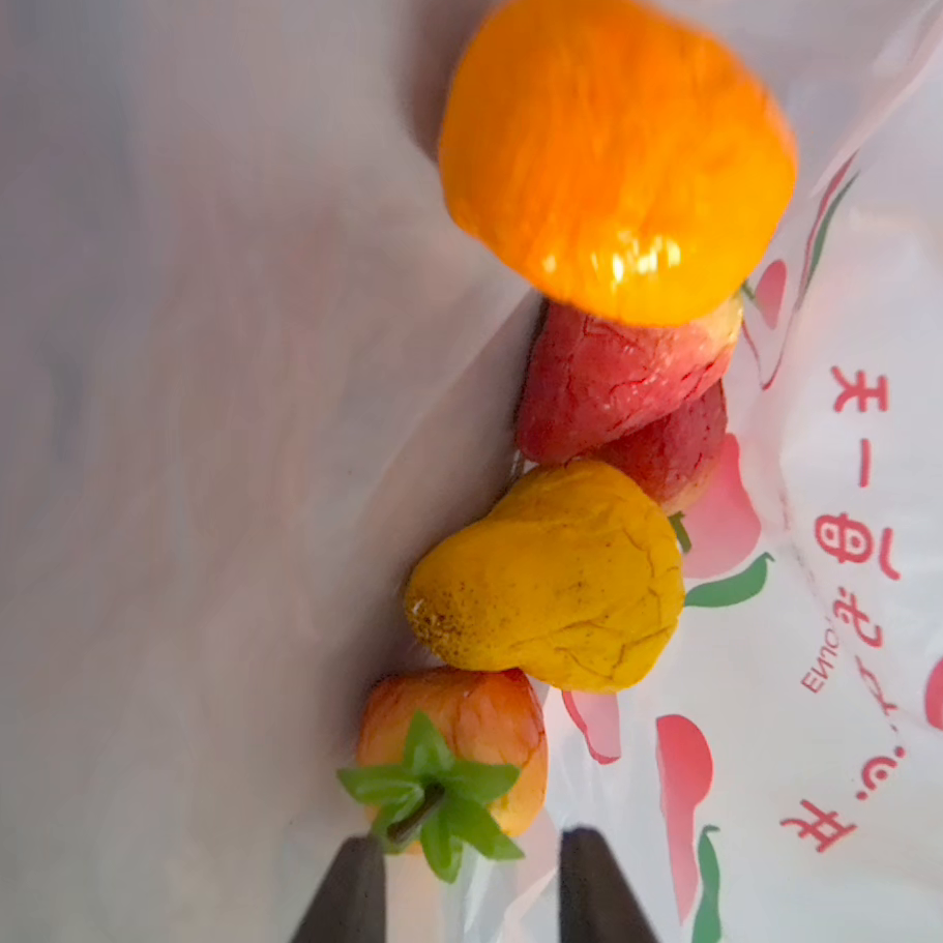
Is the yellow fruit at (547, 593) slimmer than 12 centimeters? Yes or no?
yes
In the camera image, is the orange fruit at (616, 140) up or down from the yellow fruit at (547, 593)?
up
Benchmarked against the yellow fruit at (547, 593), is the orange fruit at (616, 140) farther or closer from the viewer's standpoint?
closer
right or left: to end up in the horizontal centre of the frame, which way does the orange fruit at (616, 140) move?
left
